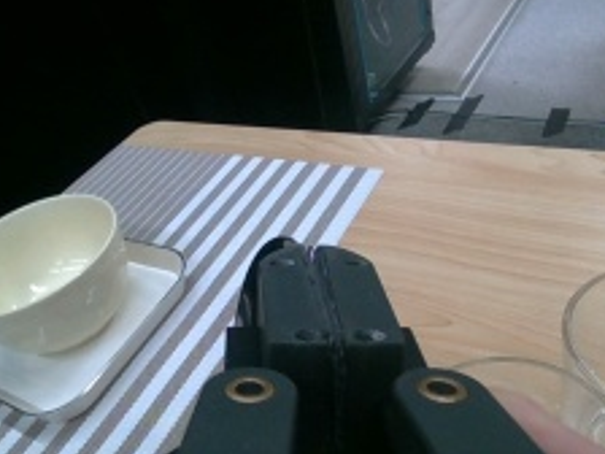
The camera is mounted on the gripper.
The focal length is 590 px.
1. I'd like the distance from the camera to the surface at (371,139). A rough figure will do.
52 cm
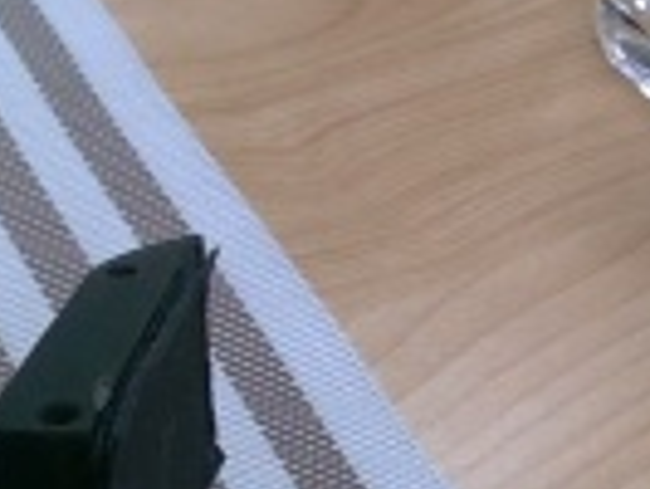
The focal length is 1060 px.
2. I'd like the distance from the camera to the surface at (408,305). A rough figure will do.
22 cm
